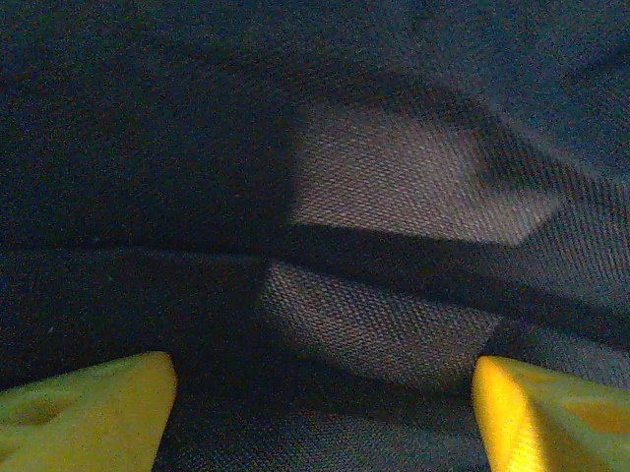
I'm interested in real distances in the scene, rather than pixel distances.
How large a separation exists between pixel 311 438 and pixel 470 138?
0.079 meters

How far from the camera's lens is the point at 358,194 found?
89 millimetres

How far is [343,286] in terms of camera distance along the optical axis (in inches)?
3.53

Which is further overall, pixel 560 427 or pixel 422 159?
pixel 422 159

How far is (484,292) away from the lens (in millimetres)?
94

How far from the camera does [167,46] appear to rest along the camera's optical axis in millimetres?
86

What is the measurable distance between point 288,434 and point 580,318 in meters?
0.077

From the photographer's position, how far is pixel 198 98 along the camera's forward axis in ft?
0.283

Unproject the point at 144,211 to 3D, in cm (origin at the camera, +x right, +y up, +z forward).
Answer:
(-3.9, 0.5, 8.8)

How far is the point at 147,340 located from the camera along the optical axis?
87 mm

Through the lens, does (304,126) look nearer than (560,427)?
No

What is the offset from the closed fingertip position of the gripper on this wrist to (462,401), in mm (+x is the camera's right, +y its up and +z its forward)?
(35, -7, 1)

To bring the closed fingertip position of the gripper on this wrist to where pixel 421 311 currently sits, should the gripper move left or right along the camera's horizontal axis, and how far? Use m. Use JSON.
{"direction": "right", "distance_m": 0.024}

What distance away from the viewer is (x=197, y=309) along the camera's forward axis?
3.48 inches

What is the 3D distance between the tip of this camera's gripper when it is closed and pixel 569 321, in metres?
0.064

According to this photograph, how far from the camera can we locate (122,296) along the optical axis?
86mm

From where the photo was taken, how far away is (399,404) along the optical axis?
0.307 feet

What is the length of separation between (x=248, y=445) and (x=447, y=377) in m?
0.050

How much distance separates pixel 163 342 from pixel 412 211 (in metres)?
0.065

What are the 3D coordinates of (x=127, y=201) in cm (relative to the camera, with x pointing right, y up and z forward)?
(-4.3, 0.8, 8.8)

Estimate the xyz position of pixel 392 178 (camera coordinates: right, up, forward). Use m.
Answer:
(0.018, 0.013, 0.090)

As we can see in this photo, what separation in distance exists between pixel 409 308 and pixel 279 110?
0.054m

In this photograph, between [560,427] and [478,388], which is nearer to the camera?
[560,427]
